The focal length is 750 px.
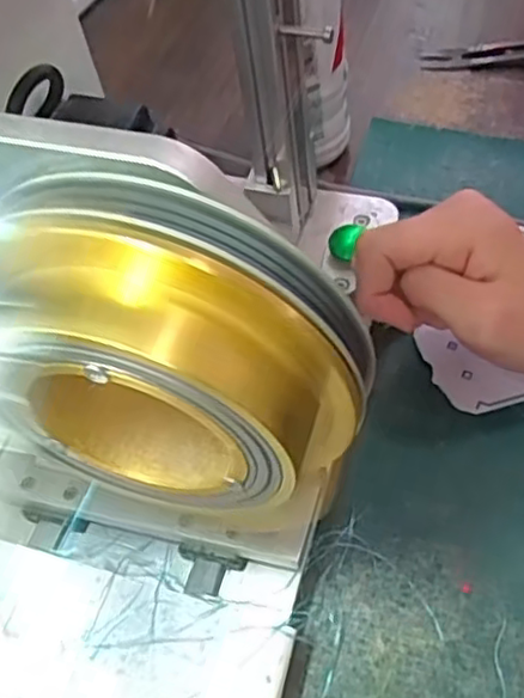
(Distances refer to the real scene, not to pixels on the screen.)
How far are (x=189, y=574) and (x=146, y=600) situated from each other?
2.2 centimetres

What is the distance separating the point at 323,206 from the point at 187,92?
179 millimetres

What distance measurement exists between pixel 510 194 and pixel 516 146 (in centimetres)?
4.2

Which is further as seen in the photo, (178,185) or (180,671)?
(180,671)

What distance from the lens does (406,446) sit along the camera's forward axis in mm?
367

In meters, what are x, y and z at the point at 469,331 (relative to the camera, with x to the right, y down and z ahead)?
(0.092, -0.008, 0.323)

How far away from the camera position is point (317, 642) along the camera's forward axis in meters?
0.321

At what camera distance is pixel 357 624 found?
323 millimetres

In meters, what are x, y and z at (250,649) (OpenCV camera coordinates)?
(-0.004, 0.116, 0.292)

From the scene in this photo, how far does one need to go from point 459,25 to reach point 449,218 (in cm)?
30.5

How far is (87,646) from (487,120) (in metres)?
0.407

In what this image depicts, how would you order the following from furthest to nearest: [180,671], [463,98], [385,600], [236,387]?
[463,98] → [385,600] → [180,671] → [236,387]

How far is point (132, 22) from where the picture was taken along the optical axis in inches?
23.99

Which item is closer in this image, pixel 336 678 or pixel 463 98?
pixel 336 678

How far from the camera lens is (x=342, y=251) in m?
0.378

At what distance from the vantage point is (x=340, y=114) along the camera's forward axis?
0.473m

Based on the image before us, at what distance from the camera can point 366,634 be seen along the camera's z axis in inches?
12.60

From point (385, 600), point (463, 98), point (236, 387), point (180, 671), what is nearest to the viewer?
point (236, 387)

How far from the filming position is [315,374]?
0.680ft

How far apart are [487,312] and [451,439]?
79mm

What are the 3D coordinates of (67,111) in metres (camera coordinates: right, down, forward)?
(-0.088, -0.109, 0.354)

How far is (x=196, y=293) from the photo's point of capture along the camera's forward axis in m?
0.188

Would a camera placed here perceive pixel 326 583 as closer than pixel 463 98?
Yes
